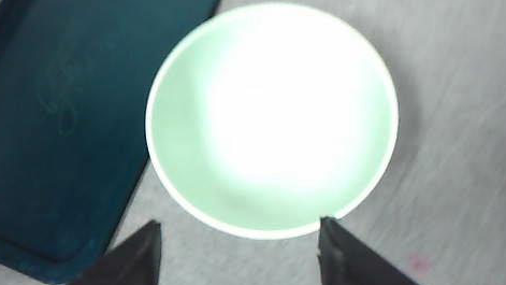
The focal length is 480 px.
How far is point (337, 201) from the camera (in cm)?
25.9
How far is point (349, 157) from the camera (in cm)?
29.5
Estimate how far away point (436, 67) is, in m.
0.319
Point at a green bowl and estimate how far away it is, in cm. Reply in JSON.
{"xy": [273, 111], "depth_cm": 32.4}
